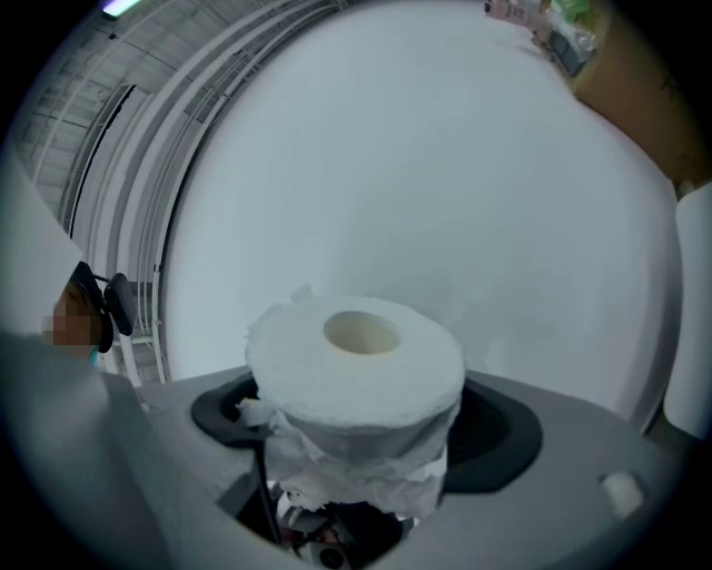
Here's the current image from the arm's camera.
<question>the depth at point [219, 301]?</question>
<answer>19.5 in</answer>
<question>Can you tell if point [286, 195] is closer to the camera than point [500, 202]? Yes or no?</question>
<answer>No</answer>
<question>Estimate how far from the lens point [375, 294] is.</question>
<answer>11.9 in</answer>
